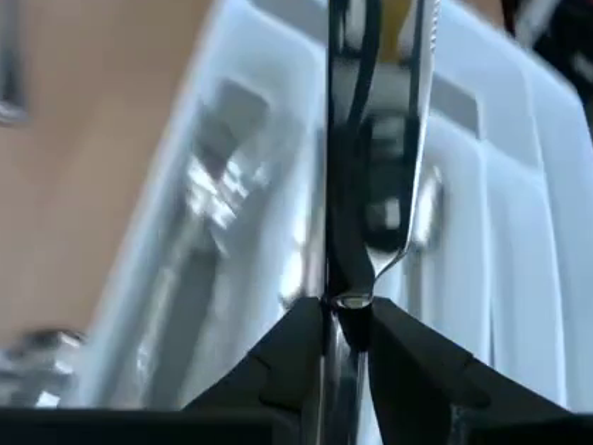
The depth at pixel (283, 322) is 0.089 m.
The photo places pixel (0, 72) at a depth of 0.207 m.
From the lens, pixel (29, 80) is about 0.213 m away.
From the lens, pixel (68, 336) is about 0.175 m away.
A straight line from pixel (68, 336) to pixel (29, 80) would be 0.123 m long.
Looking through the camera, pixel (3, 179) is about 0.189 m away.
In camera coordinates, pixel (500, 64) has a depth of 0.375 m.
Pixel (173, 254) has a depth from the camera of 0.195 m.
